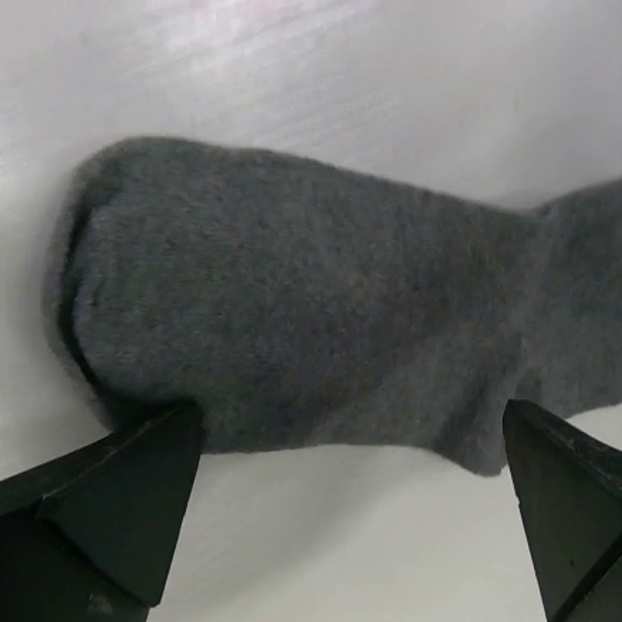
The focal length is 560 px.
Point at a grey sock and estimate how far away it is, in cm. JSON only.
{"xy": [327, 304], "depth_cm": 15.6}
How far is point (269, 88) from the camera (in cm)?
13.3
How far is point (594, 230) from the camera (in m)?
0.194
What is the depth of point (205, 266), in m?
0.137
